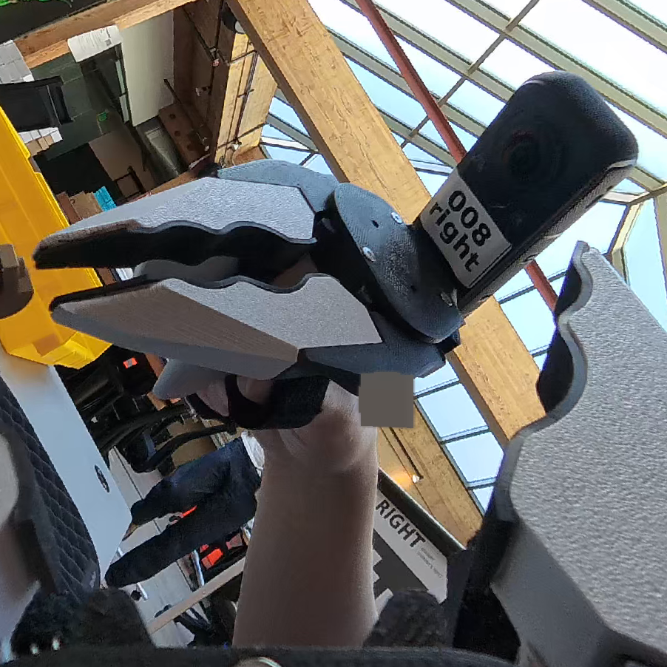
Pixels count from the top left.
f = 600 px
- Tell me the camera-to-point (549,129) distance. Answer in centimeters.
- 19.9 cm.
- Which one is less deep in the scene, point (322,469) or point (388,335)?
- Point (388,335).
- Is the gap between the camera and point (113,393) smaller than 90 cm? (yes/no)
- No.
